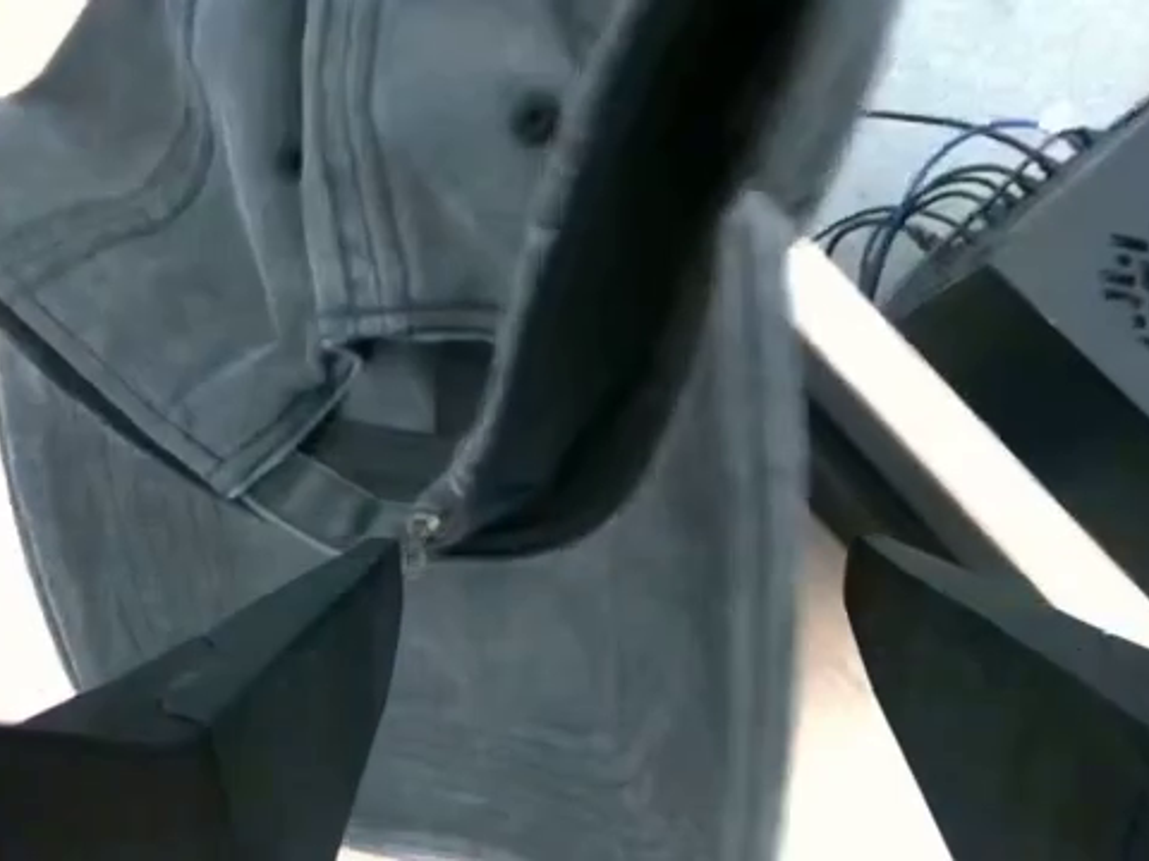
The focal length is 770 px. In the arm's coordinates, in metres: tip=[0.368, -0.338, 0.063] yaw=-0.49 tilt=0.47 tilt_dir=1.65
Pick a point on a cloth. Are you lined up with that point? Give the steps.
Cloth: pixel (223, 216)
Going straight down, the gripper lands at: (662, 532)
Gap right in the picture: about -0.090 m
Gap up in the picture: about 0.067 m
Picture right, in the arm's axes = (cos(yaw), sin(yaw)) = (cos(-0.49), sin(-0.49)) = (0.882, -0.471)
Picture up, in the arm's axes = (-sin(yaw), cos(yaw)) = (0.471, 0.882)
Move = gap right * picture right + gap up * picture up = -0.090 * (0.882, -0.471) + 0.067 * (0.471, 0.882) = (-0.048, 0.101) m
Goal = tip + move = (0.368, -0.338) + (-0.048, 0.101) = (0.320, -0.237) m
Length of the move = sqrt((-0.048)^2 + 0.101^2) = 0.112 m
Lined up (within 0.02 m)? 0.112 >= 0.02, so no
